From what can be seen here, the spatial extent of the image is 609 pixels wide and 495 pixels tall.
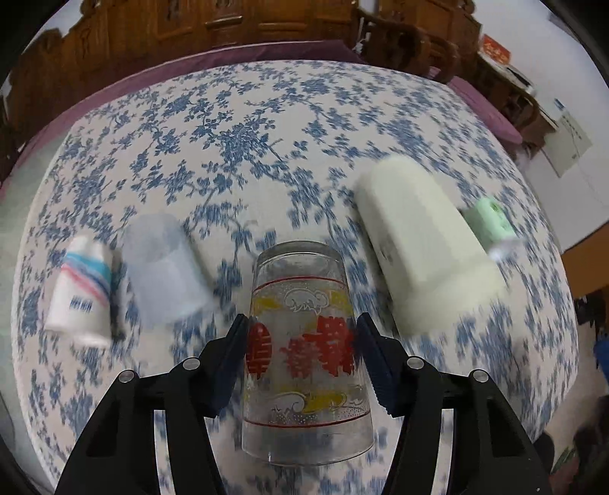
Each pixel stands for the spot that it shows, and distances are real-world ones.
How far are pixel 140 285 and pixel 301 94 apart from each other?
0.34m

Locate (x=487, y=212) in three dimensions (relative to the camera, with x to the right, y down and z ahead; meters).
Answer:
(0.198, -0.050, 0.192)

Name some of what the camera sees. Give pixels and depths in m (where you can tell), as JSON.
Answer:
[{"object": "frosted plastic cup", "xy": [164, 270], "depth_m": 0.143}, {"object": "striped paper cup", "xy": [82, 289]}, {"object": "clear glass cup", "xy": [305, 350]}]

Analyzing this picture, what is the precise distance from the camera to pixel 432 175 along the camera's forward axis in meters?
0.26

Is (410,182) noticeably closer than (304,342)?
No

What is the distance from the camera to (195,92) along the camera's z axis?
11.57 inches

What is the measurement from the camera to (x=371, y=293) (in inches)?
7.63

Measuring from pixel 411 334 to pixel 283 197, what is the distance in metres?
0.17

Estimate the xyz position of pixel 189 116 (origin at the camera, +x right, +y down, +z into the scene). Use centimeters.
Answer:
(-16.7, -20.8, 26.6)

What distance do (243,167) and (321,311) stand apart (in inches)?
7.63

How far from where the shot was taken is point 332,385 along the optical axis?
0.08 meters

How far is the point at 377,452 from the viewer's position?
0.14 m

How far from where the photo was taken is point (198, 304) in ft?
0.56

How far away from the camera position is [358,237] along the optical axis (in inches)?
8.34

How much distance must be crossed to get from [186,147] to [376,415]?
34.7 cm

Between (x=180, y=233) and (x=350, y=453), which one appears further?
(x=180, y=233)

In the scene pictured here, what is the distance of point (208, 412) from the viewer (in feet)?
0.20
